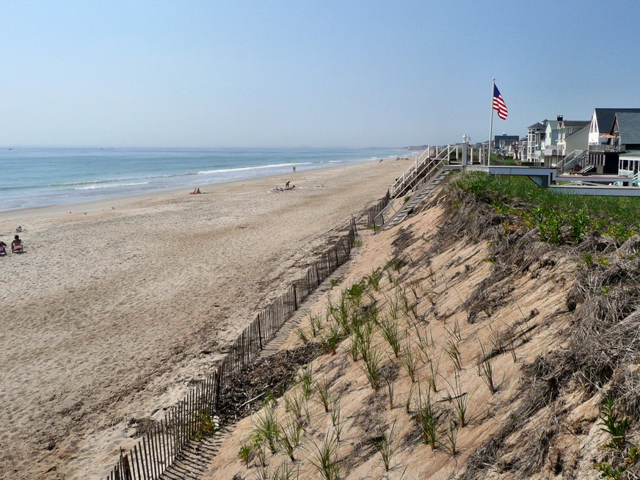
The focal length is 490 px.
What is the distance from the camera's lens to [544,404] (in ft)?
15.8

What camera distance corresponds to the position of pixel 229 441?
304 inches

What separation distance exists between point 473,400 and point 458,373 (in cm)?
70

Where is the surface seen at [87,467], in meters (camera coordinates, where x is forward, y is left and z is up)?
(8.22, 3.79, -3.72)

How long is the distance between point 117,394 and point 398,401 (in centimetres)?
677

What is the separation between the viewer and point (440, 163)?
2104 cm

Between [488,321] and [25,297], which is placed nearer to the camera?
[488,321]

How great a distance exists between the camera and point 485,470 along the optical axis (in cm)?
463

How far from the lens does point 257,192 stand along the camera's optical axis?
52.3m

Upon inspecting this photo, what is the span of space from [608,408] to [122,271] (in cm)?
1985

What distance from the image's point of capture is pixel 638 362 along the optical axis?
4290 millimetres

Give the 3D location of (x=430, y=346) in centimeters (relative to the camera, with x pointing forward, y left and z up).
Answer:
(736, -166, -159)

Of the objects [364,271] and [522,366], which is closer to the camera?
[522,366]

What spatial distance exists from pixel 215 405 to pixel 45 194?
186 ft

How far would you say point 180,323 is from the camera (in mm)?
14233

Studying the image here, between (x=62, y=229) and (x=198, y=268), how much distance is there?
1647cm

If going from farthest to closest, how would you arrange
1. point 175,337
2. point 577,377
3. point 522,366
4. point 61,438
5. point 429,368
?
1. point 175,337
2. point 61,438
3. point 429,368
4. point 522,366
5. point 577,377

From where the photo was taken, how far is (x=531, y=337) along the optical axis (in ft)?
19.7

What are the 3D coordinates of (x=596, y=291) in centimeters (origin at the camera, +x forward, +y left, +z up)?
(558, -318, -60)

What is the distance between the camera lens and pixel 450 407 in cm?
571

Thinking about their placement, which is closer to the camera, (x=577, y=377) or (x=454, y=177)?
(x=577, y=377)

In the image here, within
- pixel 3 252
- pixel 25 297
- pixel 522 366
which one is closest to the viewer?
pixel 522 366

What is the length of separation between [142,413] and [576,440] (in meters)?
7.96
